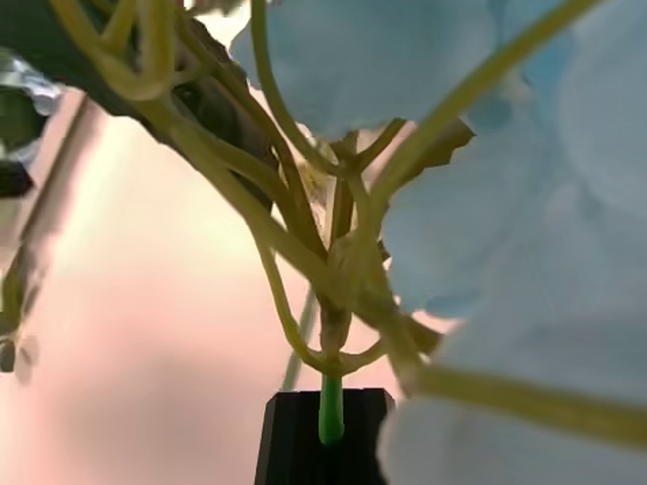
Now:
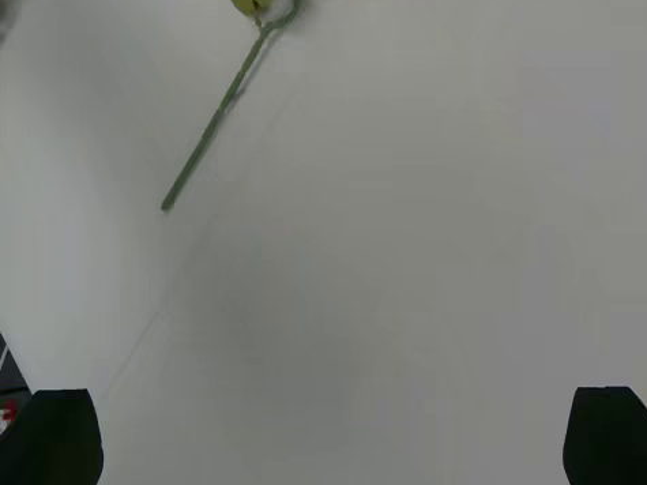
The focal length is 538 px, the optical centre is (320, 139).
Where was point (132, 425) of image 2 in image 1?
out of view
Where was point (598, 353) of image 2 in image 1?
out of view
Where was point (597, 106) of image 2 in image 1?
out of view
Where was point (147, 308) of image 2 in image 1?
out of view
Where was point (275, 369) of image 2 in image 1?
out of view
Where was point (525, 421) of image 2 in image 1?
out of view
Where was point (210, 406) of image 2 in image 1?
out of view
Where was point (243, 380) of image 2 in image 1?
out of view
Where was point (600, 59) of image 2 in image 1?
out of view
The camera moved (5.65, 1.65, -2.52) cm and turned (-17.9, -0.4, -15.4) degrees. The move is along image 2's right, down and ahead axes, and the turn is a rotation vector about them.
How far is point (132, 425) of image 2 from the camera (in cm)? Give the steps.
In image 1: out of view, so can't triangulate
Estimated depth ~ 40.3 cm
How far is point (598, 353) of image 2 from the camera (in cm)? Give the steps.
In image 1: out of view, so can't triangulate
Estimated depth ~ 26.4 cm
